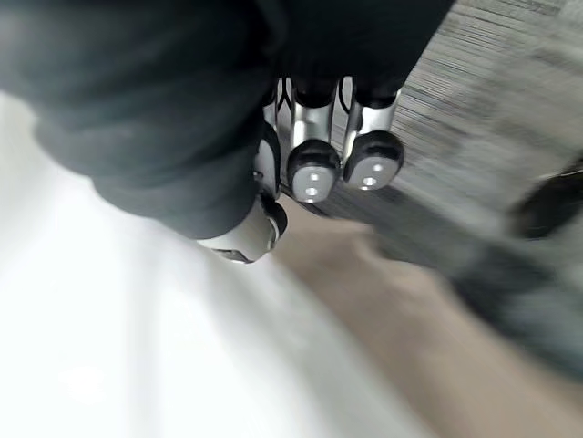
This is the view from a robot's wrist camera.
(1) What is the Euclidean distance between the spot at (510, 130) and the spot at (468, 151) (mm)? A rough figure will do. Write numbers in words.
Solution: seventy-nine millimetres
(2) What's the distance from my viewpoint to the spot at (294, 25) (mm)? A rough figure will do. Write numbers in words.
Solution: sixty-four millimetres
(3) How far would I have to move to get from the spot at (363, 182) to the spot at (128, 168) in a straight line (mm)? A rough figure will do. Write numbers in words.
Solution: ninety-two millimetres
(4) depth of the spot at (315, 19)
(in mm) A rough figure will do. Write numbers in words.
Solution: sixty-three millimetres
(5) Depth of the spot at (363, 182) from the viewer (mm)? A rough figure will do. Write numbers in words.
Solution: one hundred twenty-three millimetres
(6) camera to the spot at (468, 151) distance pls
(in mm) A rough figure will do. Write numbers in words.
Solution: five hundred eighty-six millimetres
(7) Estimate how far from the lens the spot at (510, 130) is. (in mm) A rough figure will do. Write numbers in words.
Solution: five hundred forty-seven millimetres
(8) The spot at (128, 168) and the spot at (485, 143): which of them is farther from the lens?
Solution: the spot at (485, 143)
